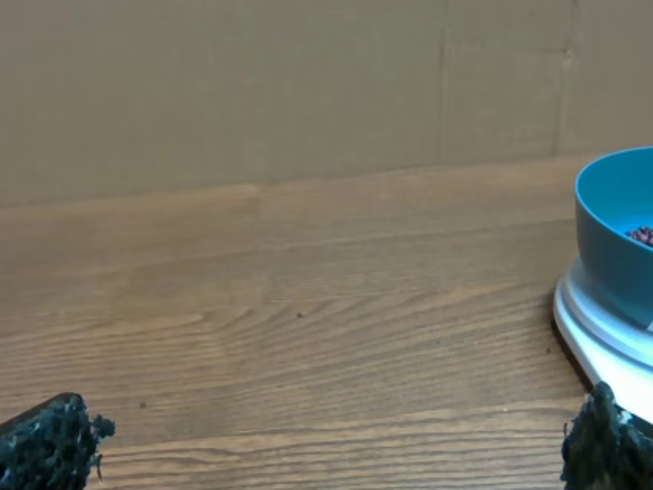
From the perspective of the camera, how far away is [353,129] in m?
0.593

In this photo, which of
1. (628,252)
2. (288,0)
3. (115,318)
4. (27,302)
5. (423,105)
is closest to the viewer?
(628,252)

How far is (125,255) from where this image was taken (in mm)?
484

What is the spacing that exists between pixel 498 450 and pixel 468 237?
0.228 metres

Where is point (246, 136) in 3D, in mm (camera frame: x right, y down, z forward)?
(-93, -127, 590)

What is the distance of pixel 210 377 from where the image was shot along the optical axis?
0.337 meters

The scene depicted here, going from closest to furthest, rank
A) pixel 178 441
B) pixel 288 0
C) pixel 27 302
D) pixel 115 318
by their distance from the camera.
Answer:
pixel 178 441 < pixel 115 318 < pixel 27 302 < pixel 288 0

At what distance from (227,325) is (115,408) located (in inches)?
3.70

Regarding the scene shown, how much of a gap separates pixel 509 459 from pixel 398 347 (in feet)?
0.337

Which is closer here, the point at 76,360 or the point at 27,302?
the point at 76,360

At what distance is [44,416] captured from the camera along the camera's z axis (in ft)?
0.273

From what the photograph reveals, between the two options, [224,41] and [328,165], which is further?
[328,165]

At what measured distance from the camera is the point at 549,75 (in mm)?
571

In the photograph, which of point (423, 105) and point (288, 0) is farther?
point (423, 105)

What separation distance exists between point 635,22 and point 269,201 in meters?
0.453

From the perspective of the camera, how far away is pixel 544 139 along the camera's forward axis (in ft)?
1.998

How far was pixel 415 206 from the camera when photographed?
52.2 cm

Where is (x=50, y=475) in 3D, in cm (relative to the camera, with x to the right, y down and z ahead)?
(-4.6, 3.8, 8.5)

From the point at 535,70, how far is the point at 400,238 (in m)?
0.277

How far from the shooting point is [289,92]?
0.569 m

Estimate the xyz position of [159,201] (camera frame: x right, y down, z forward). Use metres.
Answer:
(-0.191, -0.050, 0.584)

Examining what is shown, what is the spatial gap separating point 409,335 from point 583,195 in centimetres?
14.9

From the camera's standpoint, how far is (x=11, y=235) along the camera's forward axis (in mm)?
545
